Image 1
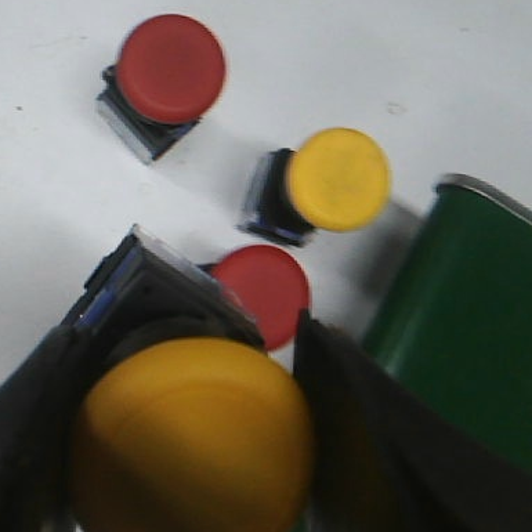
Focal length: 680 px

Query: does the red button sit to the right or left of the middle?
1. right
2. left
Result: 2
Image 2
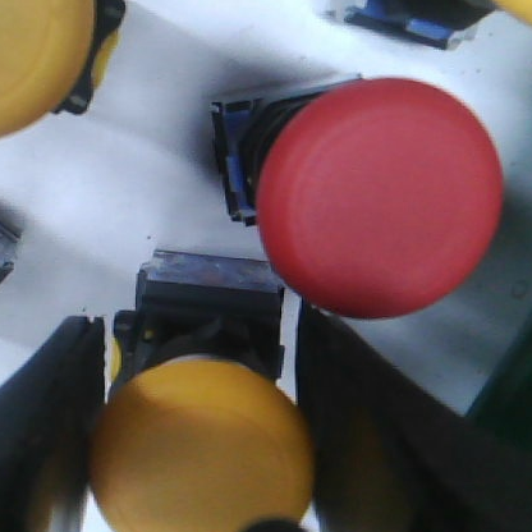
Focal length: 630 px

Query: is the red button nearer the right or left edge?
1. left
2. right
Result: 2
